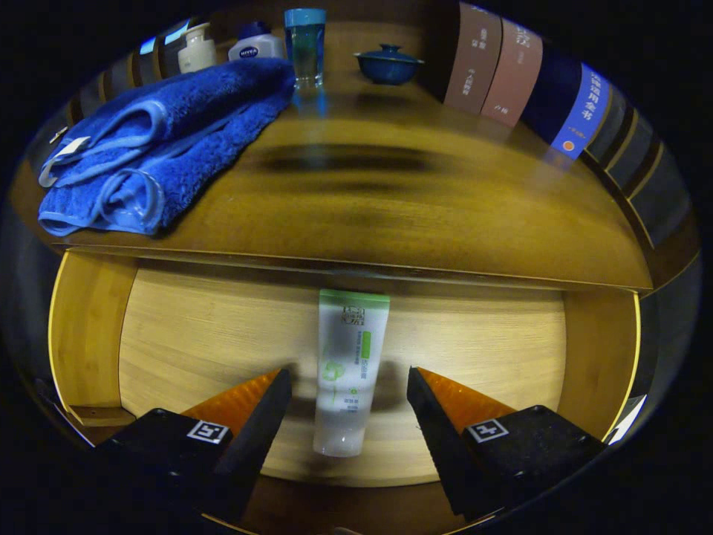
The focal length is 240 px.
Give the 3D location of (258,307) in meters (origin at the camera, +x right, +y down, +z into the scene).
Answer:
(-0.078, 0.036, 0.180)

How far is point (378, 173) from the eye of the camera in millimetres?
101

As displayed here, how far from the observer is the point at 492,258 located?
0.268 ft

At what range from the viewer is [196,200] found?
0.301ft

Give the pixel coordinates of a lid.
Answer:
[389,55]

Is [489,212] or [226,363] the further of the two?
[226,363]

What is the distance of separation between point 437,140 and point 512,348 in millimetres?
193

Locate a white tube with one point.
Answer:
(350, 371)

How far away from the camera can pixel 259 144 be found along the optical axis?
113 mm

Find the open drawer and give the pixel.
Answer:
(93, 326)

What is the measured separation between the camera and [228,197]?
0.305 feet

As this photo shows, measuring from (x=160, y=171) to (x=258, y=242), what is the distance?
58 mm

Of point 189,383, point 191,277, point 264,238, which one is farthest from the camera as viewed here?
point 191,277

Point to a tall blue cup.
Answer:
(304,44)

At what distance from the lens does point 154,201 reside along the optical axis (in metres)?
0.07

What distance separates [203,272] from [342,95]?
0.708 feet

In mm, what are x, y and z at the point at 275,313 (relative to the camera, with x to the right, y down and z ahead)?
(-63, 40, 179)

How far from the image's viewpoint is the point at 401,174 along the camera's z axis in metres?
0.10

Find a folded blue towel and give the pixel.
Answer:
[160,141]

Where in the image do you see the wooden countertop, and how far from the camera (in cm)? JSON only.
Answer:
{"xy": [391, 215], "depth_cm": 8.9}

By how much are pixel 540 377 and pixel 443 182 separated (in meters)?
0.22

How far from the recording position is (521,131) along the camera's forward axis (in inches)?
5.82

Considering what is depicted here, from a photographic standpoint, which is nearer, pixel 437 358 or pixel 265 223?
pixel 265 223
